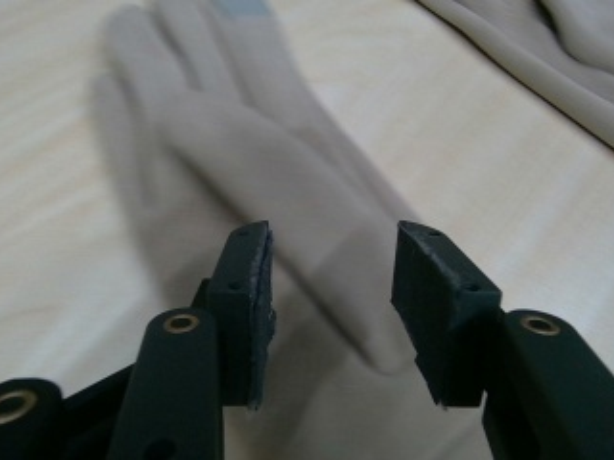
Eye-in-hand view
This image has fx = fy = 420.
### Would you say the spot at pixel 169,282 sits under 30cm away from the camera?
yes

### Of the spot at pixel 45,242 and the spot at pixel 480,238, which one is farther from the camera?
the spot at pixel 480,238

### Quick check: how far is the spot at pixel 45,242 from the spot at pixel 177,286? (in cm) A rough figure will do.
5cm

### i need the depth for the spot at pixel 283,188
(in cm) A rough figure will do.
14cm

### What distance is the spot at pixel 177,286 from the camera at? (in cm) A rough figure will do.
13cm

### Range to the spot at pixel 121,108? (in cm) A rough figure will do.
16cm

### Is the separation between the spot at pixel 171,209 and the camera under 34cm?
yes

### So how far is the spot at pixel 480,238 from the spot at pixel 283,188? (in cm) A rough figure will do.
8cm

